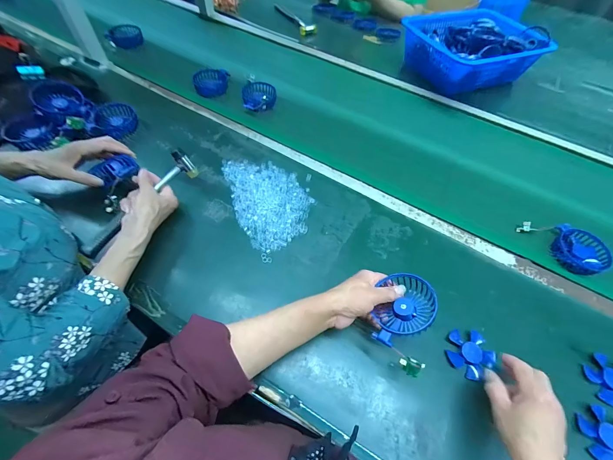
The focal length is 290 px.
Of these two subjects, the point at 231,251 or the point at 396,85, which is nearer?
the point at 231,251

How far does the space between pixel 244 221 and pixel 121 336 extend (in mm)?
300

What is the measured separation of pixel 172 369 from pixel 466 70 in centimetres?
90.4

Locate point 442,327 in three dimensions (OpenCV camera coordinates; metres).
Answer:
(0.220, 0.157, 0.464)

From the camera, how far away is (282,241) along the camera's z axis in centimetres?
52.6

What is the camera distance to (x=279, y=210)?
55.6cm

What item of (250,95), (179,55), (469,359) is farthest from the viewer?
(179,55)

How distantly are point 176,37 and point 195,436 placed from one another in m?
1.05

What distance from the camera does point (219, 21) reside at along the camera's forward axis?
3.121 ft

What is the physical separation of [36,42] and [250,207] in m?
0.80

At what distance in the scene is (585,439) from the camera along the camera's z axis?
0.39 m

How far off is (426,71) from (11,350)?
1.01m

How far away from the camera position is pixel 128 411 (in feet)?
0.82

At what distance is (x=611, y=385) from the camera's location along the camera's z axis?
42.9 cm

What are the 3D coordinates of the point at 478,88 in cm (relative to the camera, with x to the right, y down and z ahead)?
(49.0, -40.4, 81.9)

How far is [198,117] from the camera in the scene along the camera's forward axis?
0.68 metres

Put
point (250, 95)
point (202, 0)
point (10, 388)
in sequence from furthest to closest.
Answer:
1. point (202, 0)
2. point (250, 95)
3. point (10, 388)

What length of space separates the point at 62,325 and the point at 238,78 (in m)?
0.69

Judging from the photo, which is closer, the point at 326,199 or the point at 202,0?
the point at 326,199

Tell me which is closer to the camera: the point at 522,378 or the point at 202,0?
the point at 522,378

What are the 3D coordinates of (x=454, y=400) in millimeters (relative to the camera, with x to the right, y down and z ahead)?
(219, 253, 425)

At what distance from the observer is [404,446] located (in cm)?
37.9

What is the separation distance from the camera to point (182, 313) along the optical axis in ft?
1.50
